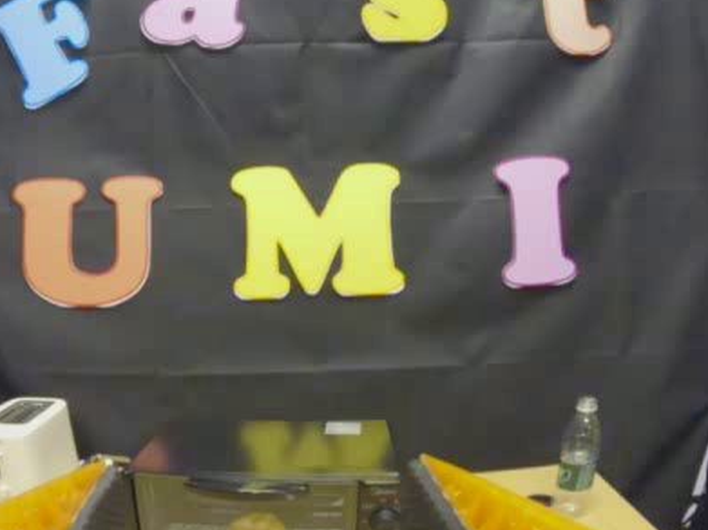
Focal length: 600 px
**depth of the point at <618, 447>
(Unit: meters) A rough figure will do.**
1.14 m from the camera.

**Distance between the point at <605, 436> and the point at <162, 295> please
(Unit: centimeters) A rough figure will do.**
That's roughly 102 cm.

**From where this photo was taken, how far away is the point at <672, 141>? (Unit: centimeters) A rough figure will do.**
Roughly 119 cm from the viewpoint.

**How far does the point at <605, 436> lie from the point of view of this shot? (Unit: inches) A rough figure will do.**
45 in.

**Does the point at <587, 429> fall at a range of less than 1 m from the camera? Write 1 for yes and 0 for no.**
1

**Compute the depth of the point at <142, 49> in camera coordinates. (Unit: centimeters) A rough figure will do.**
Depth: 113 cm.

